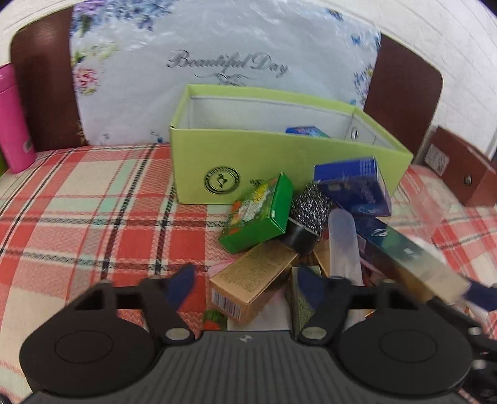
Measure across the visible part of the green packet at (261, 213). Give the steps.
Actual size ≈ 7.0 cm
Opposite edges: (219, 236), (291, 198)
Size in the image = √((291 - 219)² + (236 - 198)²) = 81 px
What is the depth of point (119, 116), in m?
0.30
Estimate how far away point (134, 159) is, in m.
0.29
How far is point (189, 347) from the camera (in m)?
0.06
